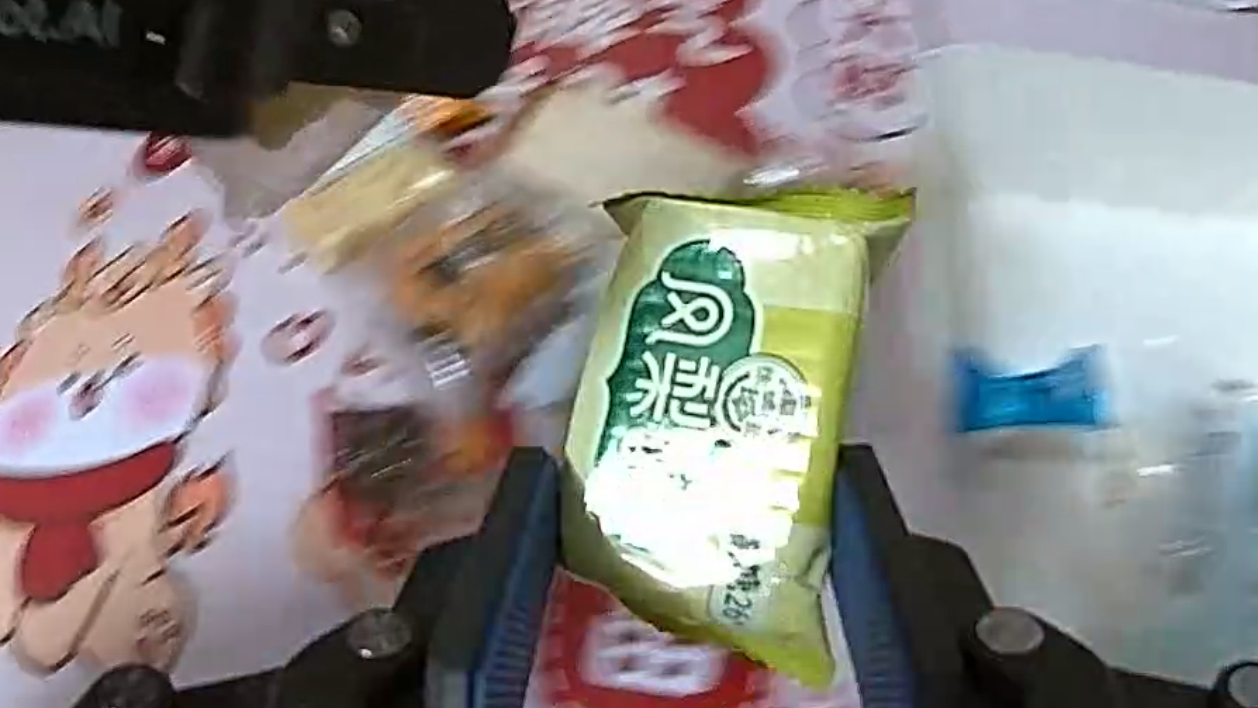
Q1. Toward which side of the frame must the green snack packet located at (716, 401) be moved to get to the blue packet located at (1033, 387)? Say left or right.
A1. right

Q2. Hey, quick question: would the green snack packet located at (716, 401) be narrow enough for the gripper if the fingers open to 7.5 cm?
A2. yes

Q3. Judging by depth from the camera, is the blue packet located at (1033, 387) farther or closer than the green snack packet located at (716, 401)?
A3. farther

